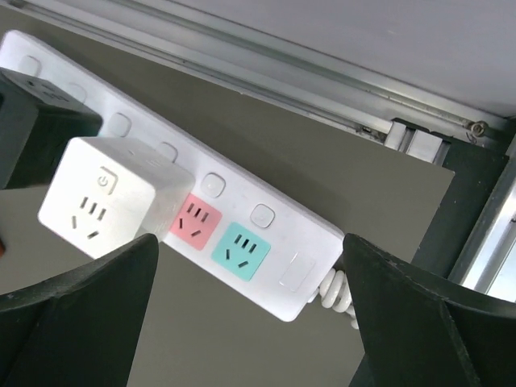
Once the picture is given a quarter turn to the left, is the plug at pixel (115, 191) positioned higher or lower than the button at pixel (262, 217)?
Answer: lower
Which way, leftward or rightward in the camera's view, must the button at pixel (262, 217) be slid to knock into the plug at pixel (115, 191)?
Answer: leftward
